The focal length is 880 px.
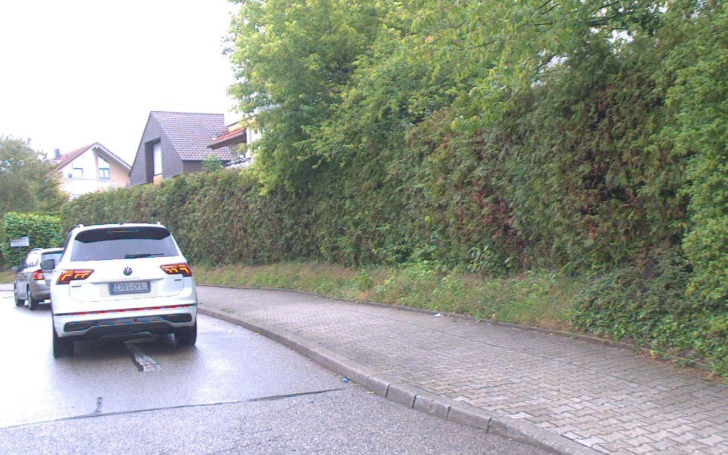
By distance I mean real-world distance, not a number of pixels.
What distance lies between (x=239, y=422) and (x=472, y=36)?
18.1ft

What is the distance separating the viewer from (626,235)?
30.6ft

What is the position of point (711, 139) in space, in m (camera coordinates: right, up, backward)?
(2.93, 0.71, -7.26)

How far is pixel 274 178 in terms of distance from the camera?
21.7m

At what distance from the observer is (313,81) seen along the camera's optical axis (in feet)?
62.0

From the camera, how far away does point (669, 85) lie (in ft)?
28.0

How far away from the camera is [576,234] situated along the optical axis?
1016 cm

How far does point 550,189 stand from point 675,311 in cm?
295

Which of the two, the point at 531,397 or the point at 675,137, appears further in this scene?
the point at 675,137

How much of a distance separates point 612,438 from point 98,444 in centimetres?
373

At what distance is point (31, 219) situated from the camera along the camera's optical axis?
152 feet

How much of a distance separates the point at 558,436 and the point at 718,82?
10.7ft

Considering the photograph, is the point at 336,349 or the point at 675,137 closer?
the point at 675,137

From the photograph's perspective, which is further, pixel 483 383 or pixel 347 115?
pixel 347 115

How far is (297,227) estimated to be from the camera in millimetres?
21726

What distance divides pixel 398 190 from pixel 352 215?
2.22m

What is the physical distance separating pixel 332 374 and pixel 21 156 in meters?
50.2

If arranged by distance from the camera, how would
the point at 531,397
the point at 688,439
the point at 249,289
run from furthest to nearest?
1. the point at 249,289
2. the point at 531,397
3. the point at 688,439

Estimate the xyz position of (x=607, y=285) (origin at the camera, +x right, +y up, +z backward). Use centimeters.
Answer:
(260, -59, -924)

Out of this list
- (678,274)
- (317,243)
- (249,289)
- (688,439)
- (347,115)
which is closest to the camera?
(688,439)

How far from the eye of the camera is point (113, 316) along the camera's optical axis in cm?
1078

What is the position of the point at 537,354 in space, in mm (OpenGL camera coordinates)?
(1747, -1224, -8783)

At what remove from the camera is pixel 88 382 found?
9.78 metres
